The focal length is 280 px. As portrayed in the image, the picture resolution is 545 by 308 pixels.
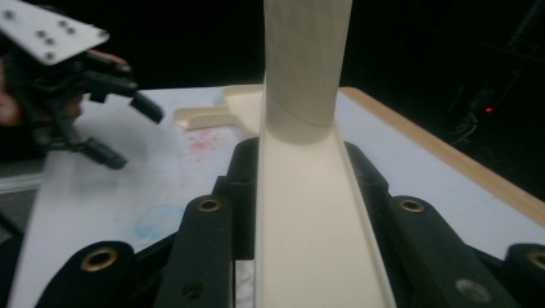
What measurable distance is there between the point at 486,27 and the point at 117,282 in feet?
6.115

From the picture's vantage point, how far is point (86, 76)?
278 millimetres

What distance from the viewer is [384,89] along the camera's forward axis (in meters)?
1.507

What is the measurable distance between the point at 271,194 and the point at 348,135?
1.254 ft

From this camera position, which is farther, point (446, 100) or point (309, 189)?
point (446, 100)

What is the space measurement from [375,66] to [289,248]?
152.6 centimetres

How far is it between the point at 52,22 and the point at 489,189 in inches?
21.54

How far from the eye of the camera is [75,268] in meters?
0.056

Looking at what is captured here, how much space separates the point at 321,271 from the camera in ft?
0.205

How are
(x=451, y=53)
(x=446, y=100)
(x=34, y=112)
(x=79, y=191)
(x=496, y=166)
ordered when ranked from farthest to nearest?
(x=496, y=166) → (x=446, y=100) → (x=451, y=53) → (x=79, y=191) → (x=34, y=112)

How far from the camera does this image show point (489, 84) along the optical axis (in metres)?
1.554

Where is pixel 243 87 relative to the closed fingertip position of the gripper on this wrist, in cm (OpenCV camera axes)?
(-6.0, -12.4, 38.7)

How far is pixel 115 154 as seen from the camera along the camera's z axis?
0.878 feet

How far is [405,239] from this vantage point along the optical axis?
61 millimetres

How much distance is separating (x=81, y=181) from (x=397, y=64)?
1498 mm

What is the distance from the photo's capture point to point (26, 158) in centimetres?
119.6

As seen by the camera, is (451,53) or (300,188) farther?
(451,53)

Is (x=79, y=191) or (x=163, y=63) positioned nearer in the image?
(x=79, y=191)

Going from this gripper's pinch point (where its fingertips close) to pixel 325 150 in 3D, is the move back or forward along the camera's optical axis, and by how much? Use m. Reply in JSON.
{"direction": "back", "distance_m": 0.022}

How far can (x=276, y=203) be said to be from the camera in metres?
0.076

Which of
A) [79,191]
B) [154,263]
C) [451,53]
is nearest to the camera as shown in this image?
[154,263]

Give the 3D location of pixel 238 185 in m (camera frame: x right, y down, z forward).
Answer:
(-0.010, 0.009, 0.081)

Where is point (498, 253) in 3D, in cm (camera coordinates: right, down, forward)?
(22.9, 10.1, 28.1)

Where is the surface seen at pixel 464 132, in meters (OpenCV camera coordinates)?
(1.153, -0.126, 1.661)

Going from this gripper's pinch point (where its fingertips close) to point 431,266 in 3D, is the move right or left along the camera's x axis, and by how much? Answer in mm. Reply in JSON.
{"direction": "right", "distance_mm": 21}

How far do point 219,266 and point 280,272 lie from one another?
16 mm

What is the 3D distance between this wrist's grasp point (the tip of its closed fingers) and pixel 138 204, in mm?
215
